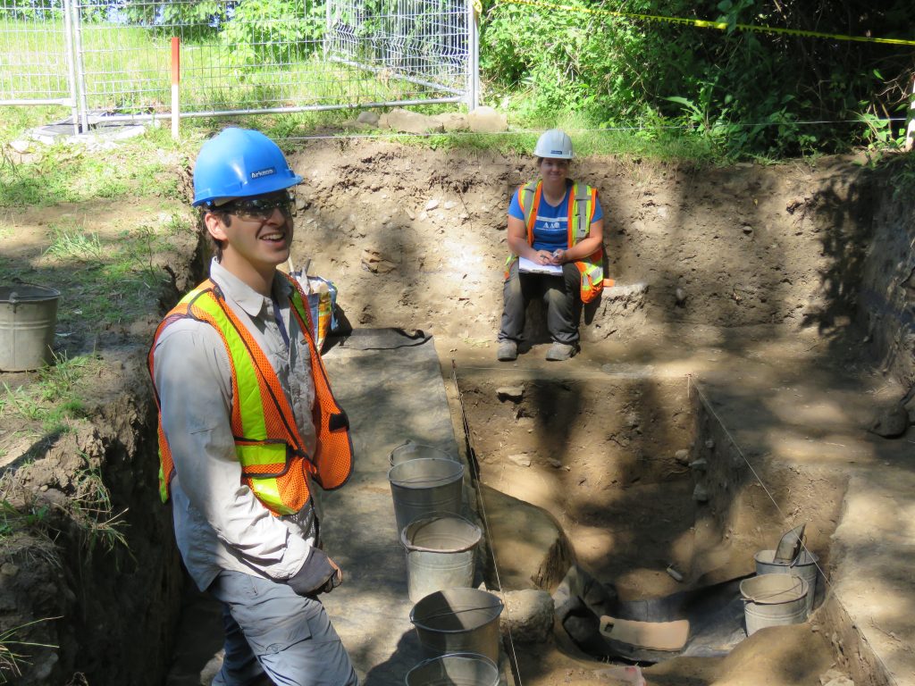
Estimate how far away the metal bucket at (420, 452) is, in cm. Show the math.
Endpoints: (389, 464), (453, 457)
Real size ≈ 37.0 cm
Size in pixels = √((453 - 389)² + (464 - 457)²) = 64 px
Focal length ≈ 930 px
Distance = focal length × real size / size in pixels = 930 × 37.0 / 64 = 537.7 cm
